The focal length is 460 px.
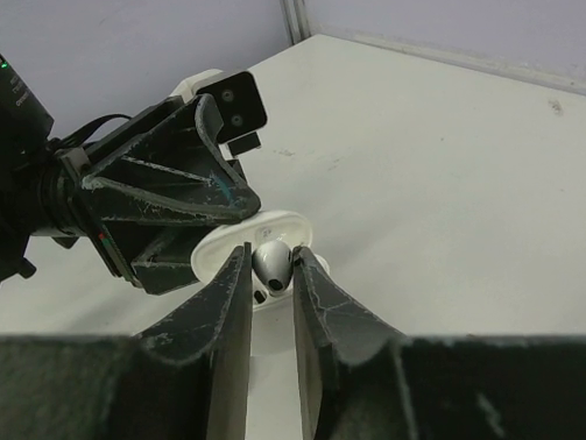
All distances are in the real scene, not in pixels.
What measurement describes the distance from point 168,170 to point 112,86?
56.2 cm

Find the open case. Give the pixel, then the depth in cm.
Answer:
(219,249), 17.1 cm

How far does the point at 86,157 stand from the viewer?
209 mm

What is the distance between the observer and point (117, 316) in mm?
392

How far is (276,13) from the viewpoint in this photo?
0.79m

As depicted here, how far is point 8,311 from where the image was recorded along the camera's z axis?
0.43 m

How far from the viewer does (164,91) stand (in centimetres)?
73.8

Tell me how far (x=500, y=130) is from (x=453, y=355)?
49.3 cm

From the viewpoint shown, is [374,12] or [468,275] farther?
[374,12]

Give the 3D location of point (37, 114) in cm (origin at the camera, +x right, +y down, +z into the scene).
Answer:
(-14.6, -6.0, 25.3)

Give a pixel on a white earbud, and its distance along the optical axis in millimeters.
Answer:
(273, 263), 141 millimeters

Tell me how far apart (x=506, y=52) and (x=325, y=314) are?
0.56 meters

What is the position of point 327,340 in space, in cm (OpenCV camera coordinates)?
(0.6, 2.0, 7.5)

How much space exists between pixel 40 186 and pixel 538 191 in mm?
386

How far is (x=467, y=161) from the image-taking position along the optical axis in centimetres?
44.9

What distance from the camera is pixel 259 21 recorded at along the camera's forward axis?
2.554 ft

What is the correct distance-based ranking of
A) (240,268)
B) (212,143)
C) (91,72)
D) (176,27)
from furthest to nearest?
(176,27)
(91,72)
(212,143)
(240,268)

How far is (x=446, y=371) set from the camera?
0.03 metres

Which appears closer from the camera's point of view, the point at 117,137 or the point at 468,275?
the point at 117,137
